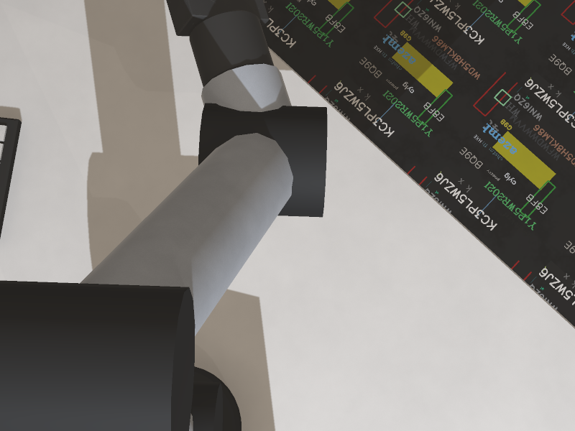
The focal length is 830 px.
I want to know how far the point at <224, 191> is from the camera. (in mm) It's about 549 millimeters away.
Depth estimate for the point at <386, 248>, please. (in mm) Close to 834 millimeters.
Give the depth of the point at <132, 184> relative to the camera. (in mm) About 846 millimeters from the camera.
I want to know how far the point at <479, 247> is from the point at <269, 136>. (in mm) About 299 millimeters apart.
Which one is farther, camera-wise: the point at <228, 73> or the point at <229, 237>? The point at <228, 73>, I'd say.
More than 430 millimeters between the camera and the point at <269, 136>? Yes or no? yes
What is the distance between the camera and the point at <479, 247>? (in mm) It's 834 millimeters away.
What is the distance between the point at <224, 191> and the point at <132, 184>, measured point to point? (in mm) Best guess: 320 millimeters.
